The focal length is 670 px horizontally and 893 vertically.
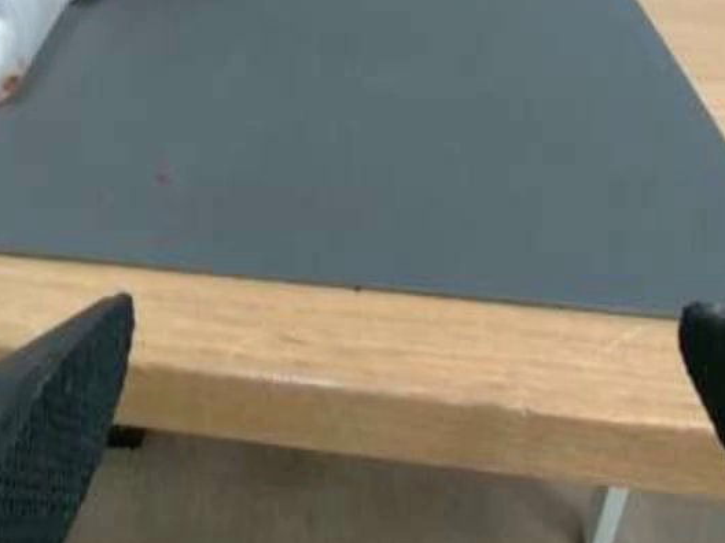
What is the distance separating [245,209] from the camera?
0.252m

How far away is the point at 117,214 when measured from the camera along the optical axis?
0.818ft

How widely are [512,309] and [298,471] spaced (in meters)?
0.982

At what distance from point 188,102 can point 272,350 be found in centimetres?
15.4

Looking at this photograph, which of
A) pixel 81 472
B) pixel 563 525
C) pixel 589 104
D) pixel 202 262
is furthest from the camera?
pixel 563 525

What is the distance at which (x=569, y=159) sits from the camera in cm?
28.3

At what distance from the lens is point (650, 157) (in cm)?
28.6

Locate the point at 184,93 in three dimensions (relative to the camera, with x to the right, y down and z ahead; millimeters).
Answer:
(-87, -65, 326)

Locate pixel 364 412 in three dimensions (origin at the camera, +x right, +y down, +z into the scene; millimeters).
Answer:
(1, 30, 187)

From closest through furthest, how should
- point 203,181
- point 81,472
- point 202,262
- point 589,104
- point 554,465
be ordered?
point 81,472
point 554,465
point 202,262
point 203,181
point 589,104

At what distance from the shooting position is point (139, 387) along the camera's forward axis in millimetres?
194

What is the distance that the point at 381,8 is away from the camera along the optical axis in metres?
0.421

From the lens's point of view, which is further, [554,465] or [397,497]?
[397,497]

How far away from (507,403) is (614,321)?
5.0cm

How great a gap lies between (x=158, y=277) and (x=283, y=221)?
49 mm

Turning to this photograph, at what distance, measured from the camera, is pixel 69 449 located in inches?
3.59

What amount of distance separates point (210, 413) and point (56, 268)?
0.076 meters

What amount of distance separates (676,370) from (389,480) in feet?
3.227

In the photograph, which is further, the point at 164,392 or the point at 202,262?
the point at 202,262

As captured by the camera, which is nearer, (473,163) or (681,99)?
(473,163)

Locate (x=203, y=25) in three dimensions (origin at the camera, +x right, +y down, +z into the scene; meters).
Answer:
(-0.095, -0.110, 0.396)

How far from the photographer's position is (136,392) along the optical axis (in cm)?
19.5

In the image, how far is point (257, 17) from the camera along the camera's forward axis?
0.405m
